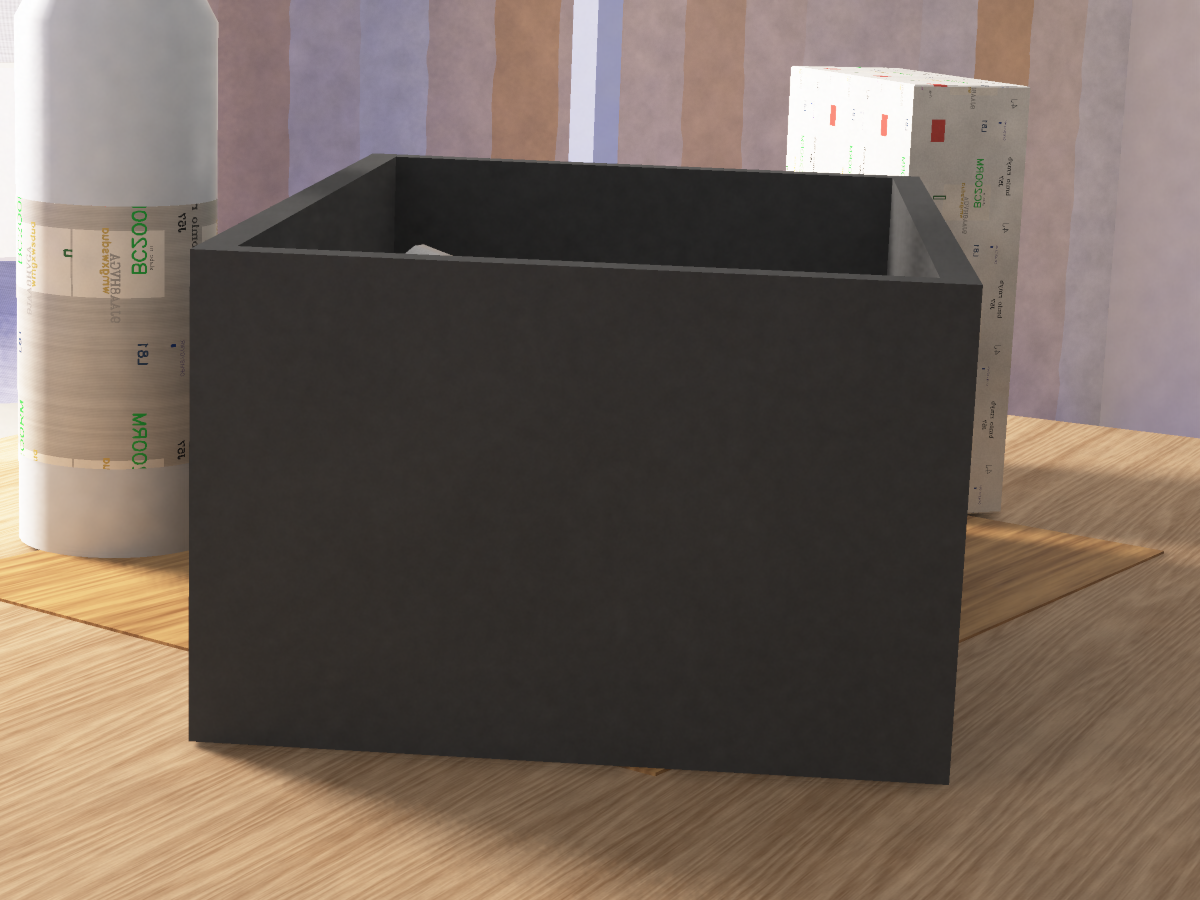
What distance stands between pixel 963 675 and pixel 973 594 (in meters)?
0.122

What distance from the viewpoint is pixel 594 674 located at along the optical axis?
84.5cm

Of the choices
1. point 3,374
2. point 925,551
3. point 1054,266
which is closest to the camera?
point 925,551

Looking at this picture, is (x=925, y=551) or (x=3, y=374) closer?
(x=925, y=551)

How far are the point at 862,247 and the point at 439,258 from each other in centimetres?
39.4

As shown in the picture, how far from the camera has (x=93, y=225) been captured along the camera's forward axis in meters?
1.071

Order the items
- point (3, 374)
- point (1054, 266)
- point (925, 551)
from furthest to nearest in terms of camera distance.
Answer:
1. point (1054, 266)
2. point (3, 374)
3. point (925, 551)

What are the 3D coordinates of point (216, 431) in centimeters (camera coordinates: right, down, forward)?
(-12.8, -0.6, 83.8)

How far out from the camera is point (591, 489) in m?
0.832

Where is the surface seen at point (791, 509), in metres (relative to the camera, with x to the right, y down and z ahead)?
(0.063, 0.020, 0.829)

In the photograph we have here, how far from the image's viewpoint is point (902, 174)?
1.206 m

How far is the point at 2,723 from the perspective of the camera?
0.876m

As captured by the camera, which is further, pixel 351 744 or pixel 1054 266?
pixel 1054 266

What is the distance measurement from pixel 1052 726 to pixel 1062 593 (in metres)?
0.193

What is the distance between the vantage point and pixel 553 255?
3.897 ft

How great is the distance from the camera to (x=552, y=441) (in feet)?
2.723

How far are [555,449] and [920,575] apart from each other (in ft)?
0.420

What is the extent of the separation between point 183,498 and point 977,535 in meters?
0.378

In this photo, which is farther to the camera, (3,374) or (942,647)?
(3,374)

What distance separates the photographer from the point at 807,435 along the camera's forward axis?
0.824 m

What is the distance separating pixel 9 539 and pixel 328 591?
1.104 feet

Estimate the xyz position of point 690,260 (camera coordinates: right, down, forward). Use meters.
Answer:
(0.043, -0.090, 1.184)

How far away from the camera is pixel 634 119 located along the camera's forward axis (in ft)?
15.908
